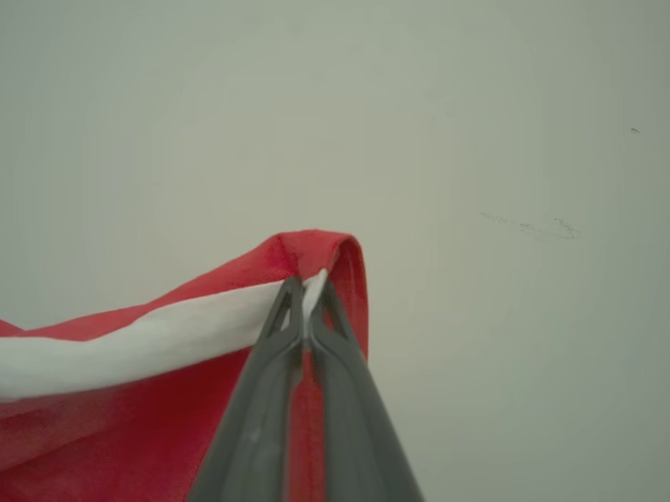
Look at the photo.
How far away does point x=366, y=192 sit from the point where this was shot?

35.6 centimeters.

Depth estimate for point x=493, y=93, please.

34.9 centimeters.

Camera-to-point x=491, y=63 range?

35.7 centimeters.

Please give distance of point x=507, y=445 from point x=446, y=392.

7.4 centimeters.

What's the distance from my viewpoint to point x=581, y=38?

34.8 centimeters.

From the camera, how far is point x=446, y=392?

33.7 centimeters.

